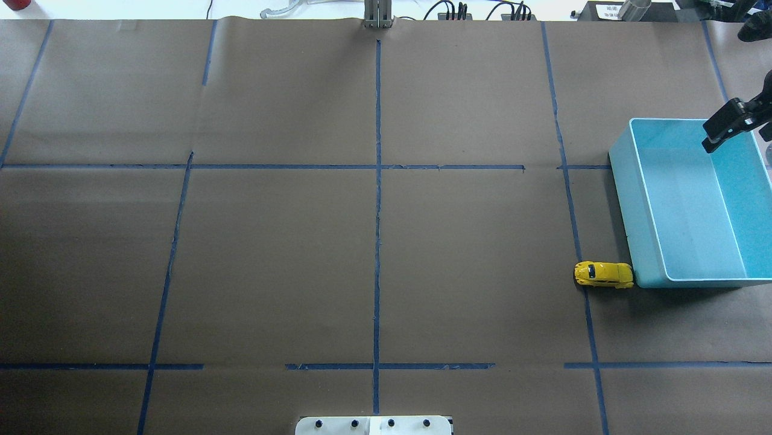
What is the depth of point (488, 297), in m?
0.799
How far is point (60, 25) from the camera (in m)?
1.026
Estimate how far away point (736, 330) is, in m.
0.788
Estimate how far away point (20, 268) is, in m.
0.806
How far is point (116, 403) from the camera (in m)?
0.731
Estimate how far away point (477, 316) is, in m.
0.789
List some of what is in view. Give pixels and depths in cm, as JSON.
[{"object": "black power strip", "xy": [522, 14], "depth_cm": 113.1}, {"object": "aluminium frame post", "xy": [377, 14], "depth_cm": 99.2}, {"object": "silver metal cup", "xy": [629, 10], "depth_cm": 107.7}, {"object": "red cylinder bottle", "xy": [15, 5], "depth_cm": 115.6}]
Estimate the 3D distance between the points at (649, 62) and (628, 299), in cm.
58.1
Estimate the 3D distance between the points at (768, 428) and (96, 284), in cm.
123.2
